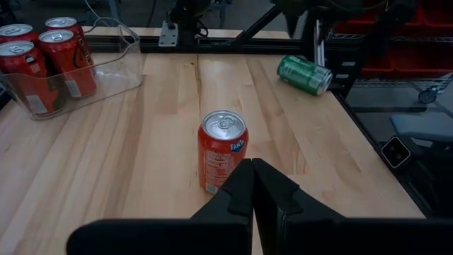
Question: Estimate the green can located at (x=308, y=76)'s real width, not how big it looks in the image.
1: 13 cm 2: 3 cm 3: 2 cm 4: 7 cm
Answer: 4: 7 cm

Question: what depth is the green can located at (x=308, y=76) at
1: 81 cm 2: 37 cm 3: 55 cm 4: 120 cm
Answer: 3: 55 cm

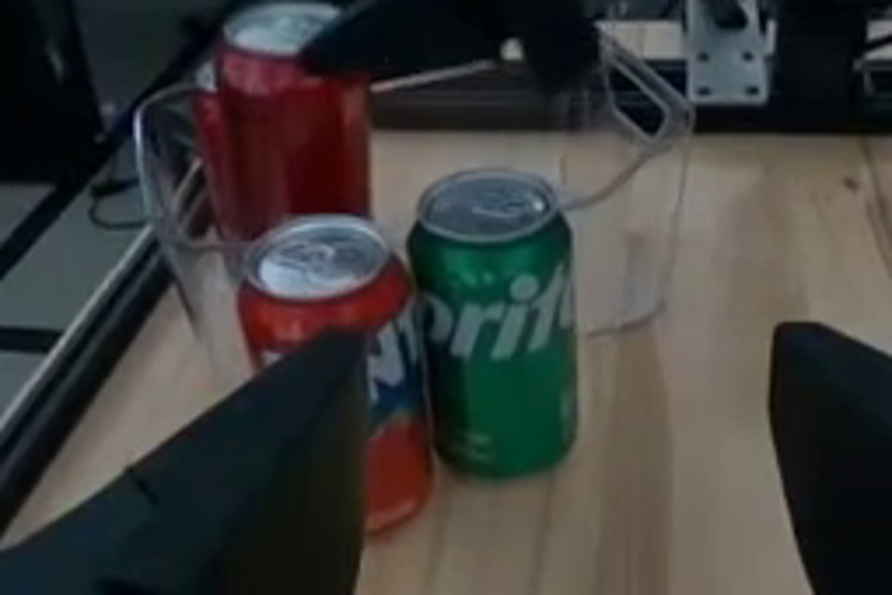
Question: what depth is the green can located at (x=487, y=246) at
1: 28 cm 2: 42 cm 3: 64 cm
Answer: 2: 42 cm

